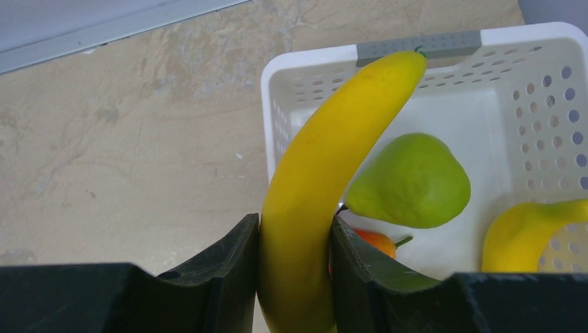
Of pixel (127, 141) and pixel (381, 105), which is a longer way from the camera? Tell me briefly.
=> The more distant is pixel (127, 141).
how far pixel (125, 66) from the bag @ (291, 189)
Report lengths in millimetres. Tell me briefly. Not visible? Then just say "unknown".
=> unknown
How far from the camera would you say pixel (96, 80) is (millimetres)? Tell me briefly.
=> Roughly 292 millimeters from the viewpoint.
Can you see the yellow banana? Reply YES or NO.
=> YES.
